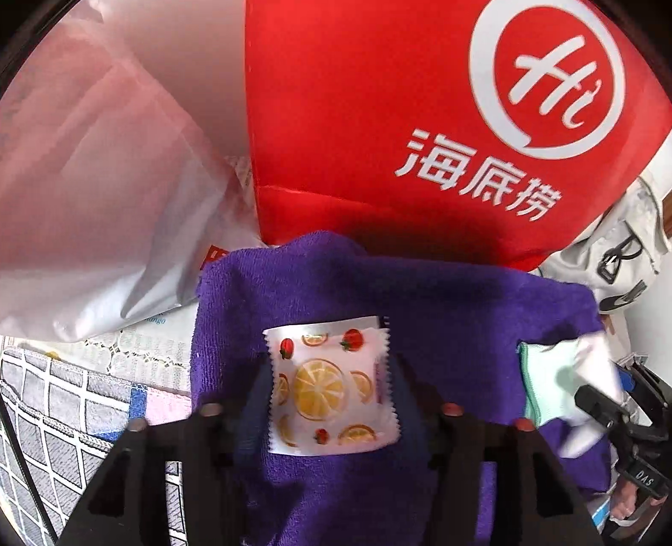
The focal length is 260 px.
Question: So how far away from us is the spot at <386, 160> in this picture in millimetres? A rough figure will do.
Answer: 103 mm

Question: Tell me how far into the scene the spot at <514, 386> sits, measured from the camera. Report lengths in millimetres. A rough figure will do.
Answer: 146 mm

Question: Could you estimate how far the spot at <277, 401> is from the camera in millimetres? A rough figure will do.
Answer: 117 mm

